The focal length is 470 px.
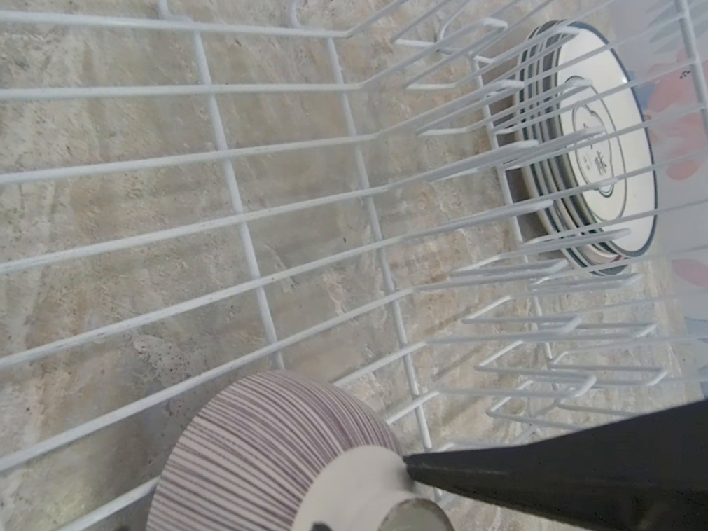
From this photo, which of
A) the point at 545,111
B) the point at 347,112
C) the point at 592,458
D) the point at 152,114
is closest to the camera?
the point at 592,458

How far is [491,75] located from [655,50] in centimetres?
39.2

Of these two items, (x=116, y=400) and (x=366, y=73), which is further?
(x=366, y=73)

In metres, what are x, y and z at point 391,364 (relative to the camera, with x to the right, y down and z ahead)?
(0.018, 0.053, 0.281)

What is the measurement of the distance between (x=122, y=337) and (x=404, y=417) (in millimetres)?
173

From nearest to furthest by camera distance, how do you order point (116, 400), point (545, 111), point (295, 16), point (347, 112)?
point (116, 400) < point (295, 16) < point (347, 112) < point (545, 111)

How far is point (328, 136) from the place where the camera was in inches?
10.62

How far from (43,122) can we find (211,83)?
6.9 cm

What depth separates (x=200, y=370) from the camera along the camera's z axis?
0.19 meters

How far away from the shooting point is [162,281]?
0.592ft

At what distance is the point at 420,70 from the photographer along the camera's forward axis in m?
0.35

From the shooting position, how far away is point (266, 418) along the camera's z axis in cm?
14.3

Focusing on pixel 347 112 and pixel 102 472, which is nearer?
pixel 102 472

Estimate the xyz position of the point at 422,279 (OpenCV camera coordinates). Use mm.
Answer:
(38, 9, 315)

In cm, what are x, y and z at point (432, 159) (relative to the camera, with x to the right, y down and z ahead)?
(4.7, -6.5, 34.3)

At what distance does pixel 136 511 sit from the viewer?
0.521 feet

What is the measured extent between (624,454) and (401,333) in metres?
0.16

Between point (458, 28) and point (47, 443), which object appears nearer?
point (47, 443)

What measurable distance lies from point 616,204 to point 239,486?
0.44 metres

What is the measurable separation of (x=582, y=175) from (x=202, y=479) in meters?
0.40

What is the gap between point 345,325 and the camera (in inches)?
10.16

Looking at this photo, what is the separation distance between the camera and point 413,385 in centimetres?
29.1

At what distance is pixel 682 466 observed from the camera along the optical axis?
0.407 ft
